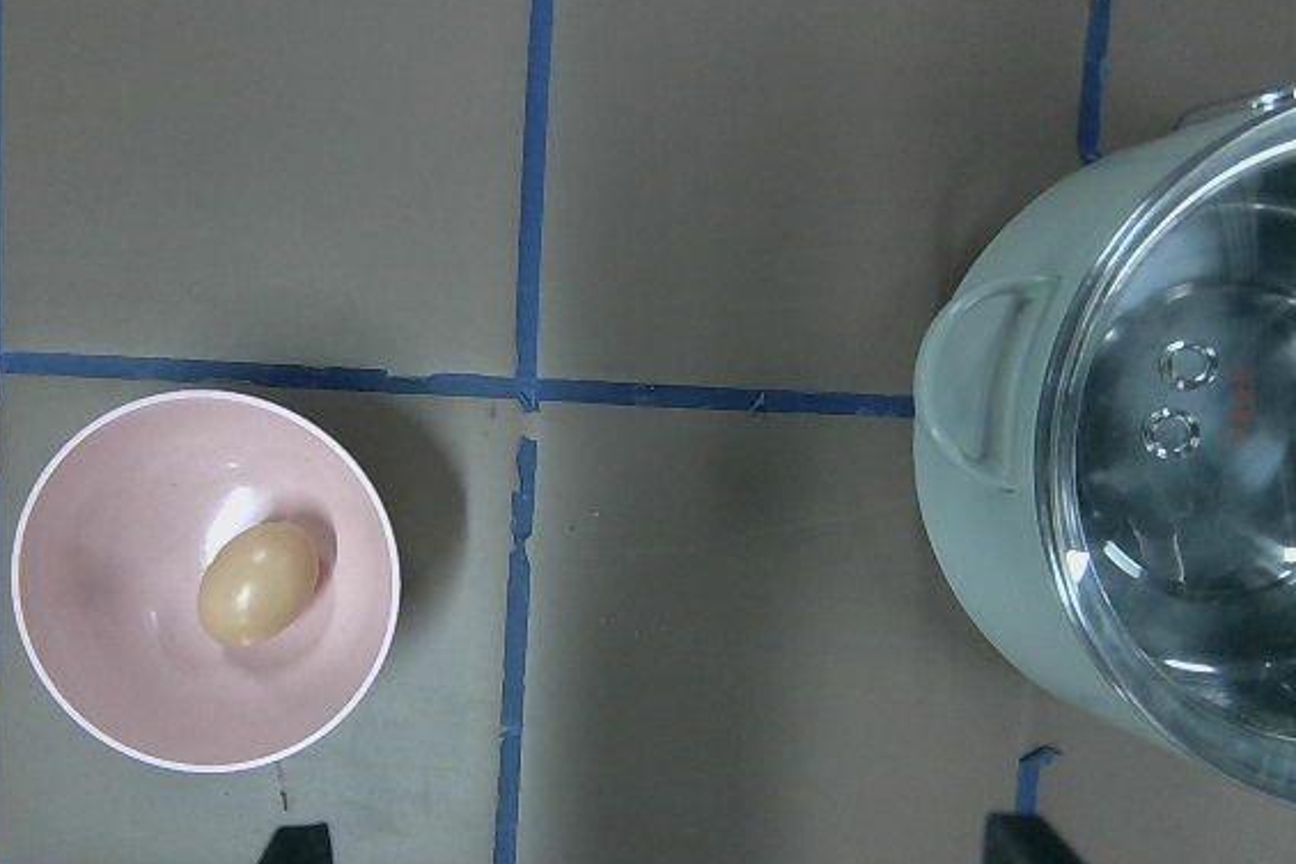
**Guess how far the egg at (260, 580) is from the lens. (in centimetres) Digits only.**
44.2

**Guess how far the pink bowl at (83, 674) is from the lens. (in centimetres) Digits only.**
42.9

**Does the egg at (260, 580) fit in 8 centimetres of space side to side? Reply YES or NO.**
YES

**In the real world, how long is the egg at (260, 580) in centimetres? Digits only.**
6.4

